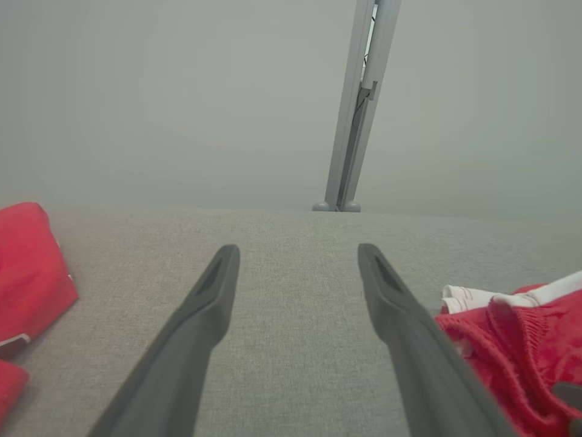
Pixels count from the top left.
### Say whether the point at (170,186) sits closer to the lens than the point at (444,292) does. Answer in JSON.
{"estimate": false}

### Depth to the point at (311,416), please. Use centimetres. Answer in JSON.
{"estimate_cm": 16.7}

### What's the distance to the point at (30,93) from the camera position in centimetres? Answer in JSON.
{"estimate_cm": 55.7}

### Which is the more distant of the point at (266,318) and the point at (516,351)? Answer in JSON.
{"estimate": "point at (266,318)"}

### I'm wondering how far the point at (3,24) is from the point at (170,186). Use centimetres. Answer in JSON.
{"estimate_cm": 37.8}

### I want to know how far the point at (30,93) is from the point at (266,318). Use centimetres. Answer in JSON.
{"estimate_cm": 64.9}

